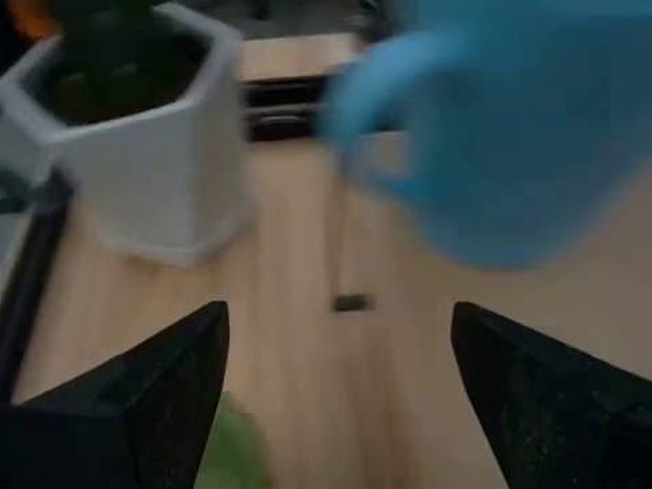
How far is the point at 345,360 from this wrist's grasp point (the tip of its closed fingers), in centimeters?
18.5

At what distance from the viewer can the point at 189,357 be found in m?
0.078

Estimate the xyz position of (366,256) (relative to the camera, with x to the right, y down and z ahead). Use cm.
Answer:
(3.0, 0.9, 33.8)

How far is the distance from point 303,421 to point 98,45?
0.238 metres

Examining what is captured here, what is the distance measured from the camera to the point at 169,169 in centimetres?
25.4

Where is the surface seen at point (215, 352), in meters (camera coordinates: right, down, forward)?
(-0.023, 0.023, 0.092)

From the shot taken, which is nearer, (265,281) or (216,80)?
(216,80)

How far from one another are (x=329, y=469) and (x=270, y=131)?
289 millimetres

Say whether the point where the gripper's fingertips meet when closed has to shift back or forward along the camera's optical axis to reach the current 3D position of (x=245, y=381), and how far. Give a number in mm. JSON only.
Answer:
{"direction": "forward", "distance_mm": 168}

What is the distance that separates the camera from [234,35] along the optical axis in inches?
10.64

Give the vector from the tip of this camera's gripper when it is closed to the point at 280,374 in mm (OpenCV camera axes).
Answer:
(-35, 63, 171)

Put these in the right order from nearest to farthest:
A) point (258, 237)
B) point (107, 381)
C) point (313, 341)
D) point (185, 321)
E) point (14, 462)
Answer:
1. point (14, 462)
2. point (107, 381)
3. point (185, 321)
4. point (313, 341)
5. point (258, 237)

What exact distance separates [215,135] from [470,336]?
0.694 feet

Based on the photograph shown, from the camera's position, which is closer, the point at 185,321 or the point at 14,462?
the point at 14,462

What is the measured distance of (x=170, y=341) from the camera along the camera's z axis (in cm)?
8.0

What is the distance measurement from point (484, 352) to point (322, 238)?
260mm

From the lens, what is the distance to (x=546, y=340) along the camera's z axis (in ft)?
0.277

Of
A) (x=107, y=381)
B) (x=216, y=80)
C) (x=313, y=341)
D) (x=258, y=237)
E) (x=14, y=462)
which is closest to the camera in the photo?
(x=14, y=462)

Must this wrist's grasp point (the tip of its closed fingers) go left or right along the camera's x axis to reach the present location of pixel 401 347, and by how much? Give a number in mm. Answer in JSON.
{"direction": "right", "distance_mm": 44}

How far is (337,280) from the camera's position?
12.76 inches

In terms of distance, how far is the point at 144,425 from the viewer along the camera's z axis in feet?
0.202

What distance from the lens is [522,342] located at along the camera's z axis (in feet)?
0.267

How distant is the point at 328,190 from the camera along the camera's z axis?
14.91 inches

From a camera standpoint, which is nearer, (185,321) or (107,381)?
(107,381)

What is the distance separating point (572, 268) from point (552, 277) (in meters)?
0.020

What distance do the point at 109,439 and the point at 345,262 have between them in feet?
0.932

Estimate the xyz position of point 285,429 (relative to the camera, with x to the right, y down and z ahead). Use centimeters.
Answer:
(-2.4, 11.0, 25.9)
